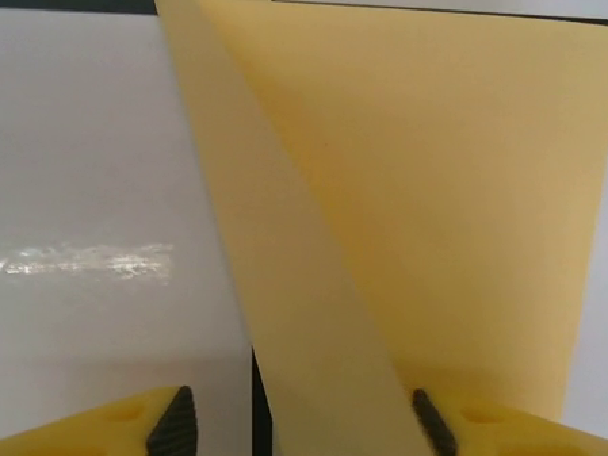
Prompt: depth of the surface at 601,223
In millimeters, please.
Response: 112 mm

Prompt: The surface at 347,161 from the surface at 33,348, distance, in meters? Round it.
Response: 0.07 m

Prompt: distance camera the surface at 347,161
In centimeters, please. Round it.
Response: 10 cm

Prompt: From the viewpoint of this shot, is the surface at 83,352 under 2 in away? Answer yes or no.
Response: No

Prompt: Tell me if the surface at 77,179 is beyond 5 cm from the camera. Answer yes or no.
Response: Yes

